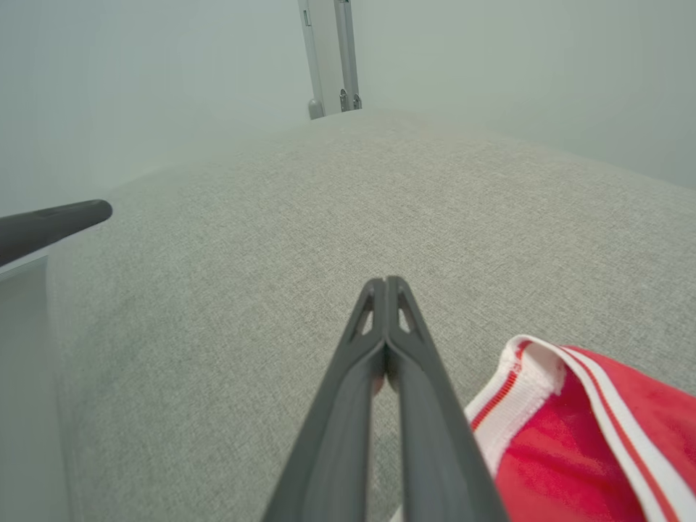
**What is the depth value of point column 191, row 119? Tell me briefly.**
The camera is 80 centimetres from point column 191, row 119.

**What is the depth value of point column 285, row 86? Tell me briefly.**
The camera is 91 centimetres from point column 285, row 86.

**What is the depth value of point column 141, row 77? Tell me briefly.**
The camera is 69 centimetres from point column 141, row 77.

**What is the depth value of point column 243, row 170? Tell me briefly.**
The camera is 38 centimetres from point column 243, row 170.

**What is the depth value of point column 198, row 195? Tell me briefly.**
The camera is 36 centimetres from point column 198, row 195.

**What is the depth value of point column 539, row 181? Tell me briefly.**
The camera is 29 centimetres from point column 539, row 181.

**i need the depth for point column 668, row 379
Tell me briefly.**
Point column 668, row 379 sits about 15 centimetres away.

